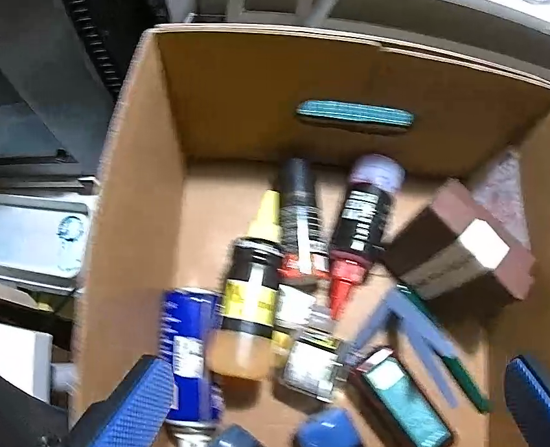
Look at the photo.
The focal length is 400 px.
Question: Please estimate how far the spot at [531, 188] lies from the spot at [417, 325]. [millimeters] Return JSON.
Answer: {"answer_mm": 141}

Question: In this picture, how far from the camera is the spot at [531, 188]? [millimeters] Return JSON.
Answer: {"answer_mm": 249}

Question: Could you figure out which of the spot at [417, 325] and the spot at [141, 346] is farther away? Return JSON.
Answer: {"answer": "spot at [417, 325]"}

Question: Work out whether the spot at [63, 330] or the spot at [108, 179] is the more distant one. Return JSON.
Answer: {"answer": "spot at [63, 330]"}

